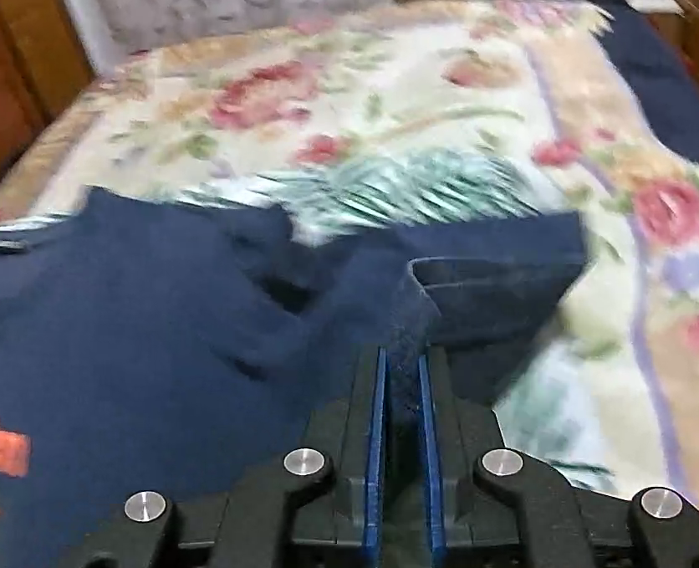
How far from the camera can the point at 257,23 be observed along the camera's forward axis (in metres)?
1.721

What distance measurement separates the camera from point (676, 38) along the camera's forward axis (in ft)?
4.673

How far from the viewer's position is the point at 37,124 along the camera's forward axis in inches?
42.15

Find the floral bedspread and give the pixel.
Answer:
(404, 113)

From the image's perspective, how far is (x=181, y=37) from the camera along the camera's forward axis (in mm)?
1779

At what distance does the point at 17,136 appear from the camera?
1010mm

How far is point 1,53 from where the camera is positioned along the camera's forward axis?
3.008ft

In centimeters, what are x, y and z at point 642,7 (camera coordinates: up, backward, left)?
(95.5, -141.0, -101.7)

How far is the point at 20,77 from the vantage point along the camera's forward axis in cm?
99.0

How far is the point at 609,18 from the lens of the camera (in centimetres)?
93.0
